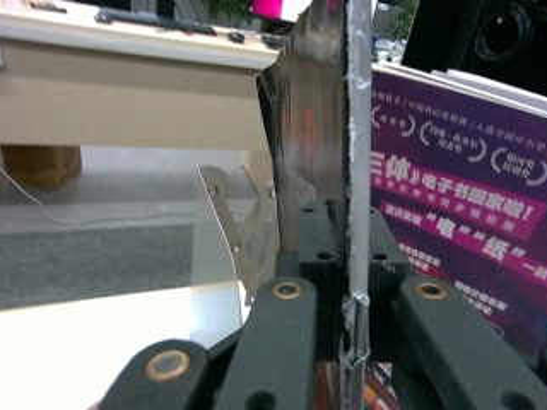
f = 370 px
[request] Need depth of the point at (x=98, y=233) from the camera. Answer in feet. No need to be exact. Return JSON.
[reply] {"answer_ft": 5}
[request] Depth difference? the point at (x=195, y=159) vs. the point at (x=195, y=86). Answer in feet. No need to be exact. Return JSON.
[reply] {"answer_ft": 3}
[request] If you measured from the camera, would the point at (x=4, y=296) or the point at (x=354, y=301) be closer? Return JSON.
[reply] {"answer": "point at (x=354, y=301)"}
[request] Hey, which is nearer the camera, the point at (x=380, y=118) or the point at (x=106, y=91)? Return JSON.
[reply] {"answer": "point at (x=380, y=118)"}
